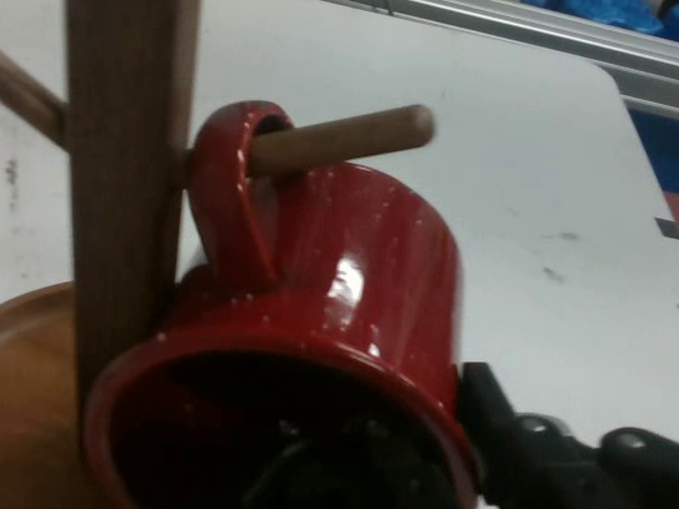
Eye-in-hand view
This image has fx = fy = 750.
The wooden mug tree @ (x=128, y=155) lies at roughly 17 centimeters from the camera.
Pixel (x=377, y=159) lies at roughly 47 centimeters from the camera.
Of pixel (x=83, y=372) and pixel (x=253, y=46), the one in front from the camera's view is pixel (x=83, y=372).
